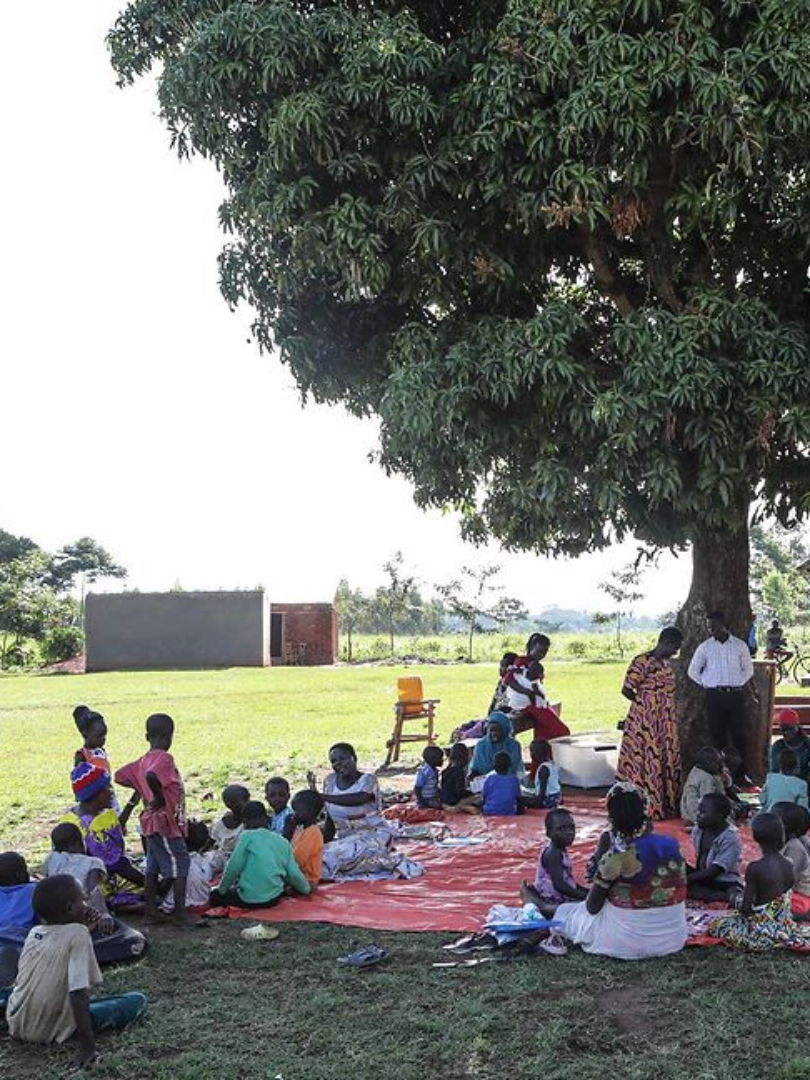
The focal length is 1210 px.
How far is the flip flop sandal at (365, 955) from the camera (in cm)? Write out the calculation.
Edges: (342, 966), (386, 949)
Actual span ~ 26.9 cm
Apparent span = sqrt((386 - 342)**2 + (966 - 949)**2) = 47 px
Distance from the camera = focal length * actual span / apparent span = 1210 * 26.9 / 47 = 692.5 cm
